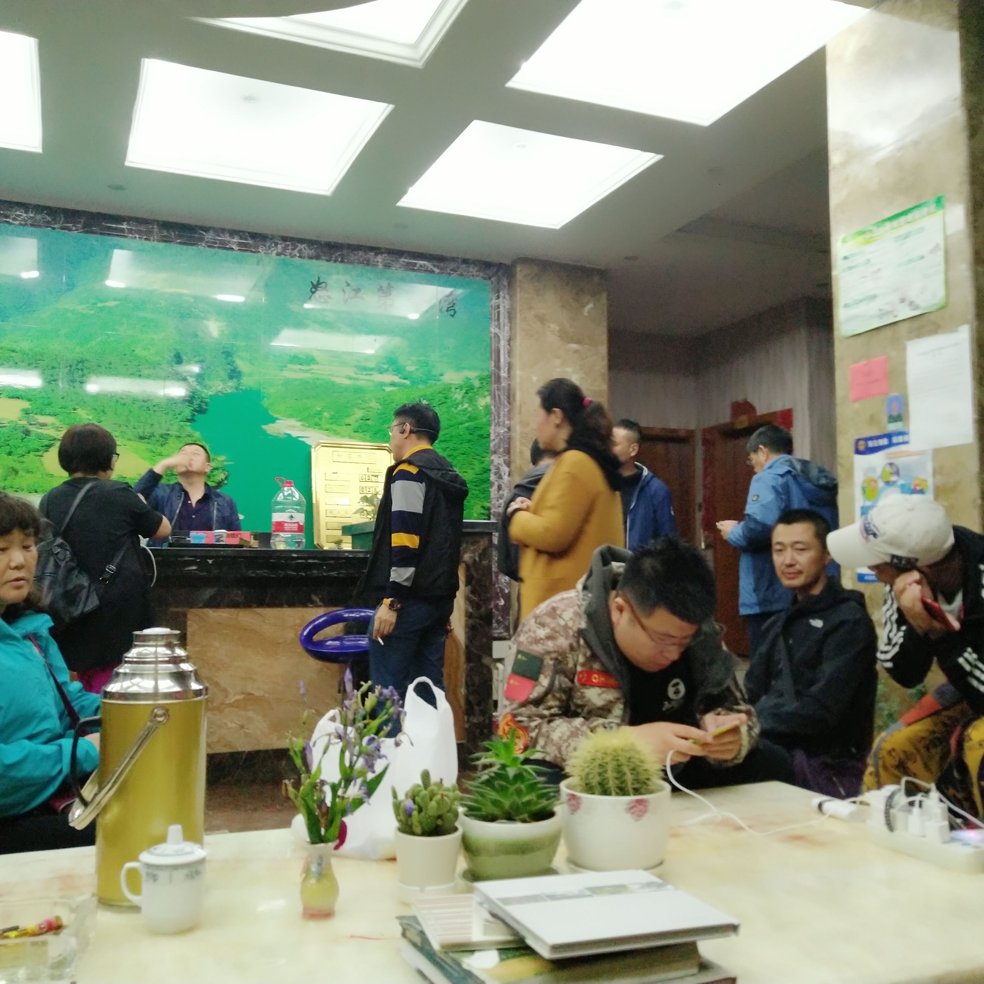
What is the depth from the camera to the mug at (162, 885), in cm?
125.4
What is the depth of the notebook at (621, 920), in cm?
113.3
